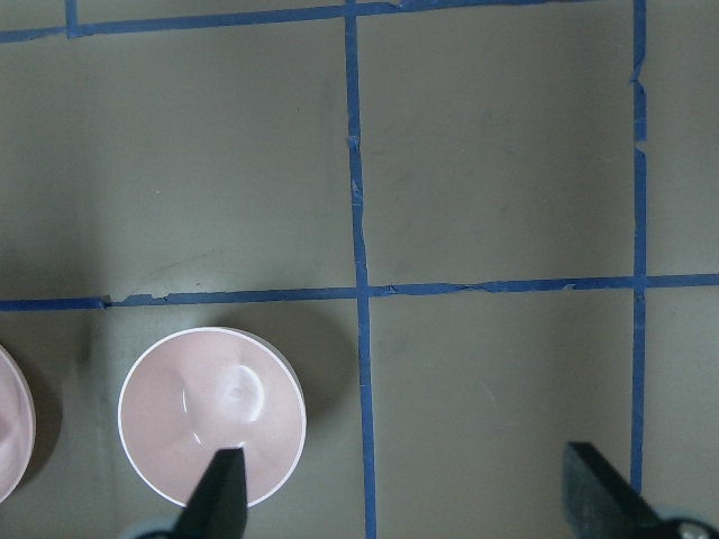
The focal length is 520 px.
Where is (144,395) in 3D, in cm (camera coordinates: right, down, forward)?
(-18.2, 10.7, 42.7)

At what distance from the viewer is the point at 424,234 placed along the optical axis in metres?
0.443

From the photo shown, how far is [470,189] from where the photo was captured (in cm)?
43.7

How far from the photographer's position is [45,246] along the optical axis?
1.518ft

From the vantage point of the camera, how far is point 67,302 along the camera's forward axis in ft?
1.532

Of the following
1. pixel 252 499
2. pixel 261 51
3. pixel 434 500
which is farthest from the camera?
pixel 434 500

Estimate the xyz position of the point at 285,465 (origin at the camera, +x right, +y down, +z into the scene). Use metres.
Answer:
(-0.063, 0.157, 0.408)

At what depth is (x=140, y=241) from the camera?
0.458 metres

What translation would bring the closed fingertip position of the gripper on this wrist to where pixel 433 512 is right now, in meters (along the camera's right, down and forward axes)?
(0.050, 0.163, 0.308)

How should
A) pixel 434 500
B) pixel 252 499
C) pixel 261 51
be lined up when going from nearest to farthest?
pixel 252 499
pixel 261 51
pixel 434 500

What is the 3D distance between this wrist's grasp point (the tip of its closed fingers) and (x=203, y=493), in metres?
0.063

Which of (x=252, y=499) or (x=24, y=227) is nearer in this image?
(x=252, y=499)

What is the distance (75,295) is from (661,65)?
0.537m

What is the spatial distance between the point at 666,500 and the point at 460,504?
0.595ft

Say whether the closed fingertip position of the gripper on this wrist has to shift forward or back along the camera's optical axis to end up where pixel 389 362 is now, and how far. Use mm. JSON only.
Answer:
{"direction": "forward", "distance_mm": 297}

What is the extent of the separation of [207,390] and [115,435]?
10.0 centimetres

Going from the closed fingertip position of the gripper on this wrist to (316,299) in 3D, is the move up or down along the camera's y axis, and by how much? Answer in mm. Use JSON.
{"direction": "up", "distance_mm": 31}

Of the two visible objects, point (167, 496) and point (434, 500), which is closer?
point (167, 496)

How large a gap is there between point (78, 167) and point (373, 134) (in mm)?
260

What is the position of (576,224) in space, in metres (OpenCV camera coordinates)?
(0.177, -0.035, 0.435)

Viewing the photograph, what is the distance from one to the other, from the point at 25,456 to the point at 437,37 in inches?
20.01

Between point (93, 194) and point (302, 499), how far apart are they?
1.086 feet

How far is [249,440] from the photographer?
462 mm

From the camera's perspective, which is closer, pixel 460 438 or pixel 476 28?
pixel 476 28

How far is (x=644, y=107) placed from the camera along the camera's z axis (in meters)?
0.423

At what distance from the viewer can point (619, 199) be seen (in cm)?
43.1

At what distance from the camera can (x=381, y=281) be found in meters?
0.449
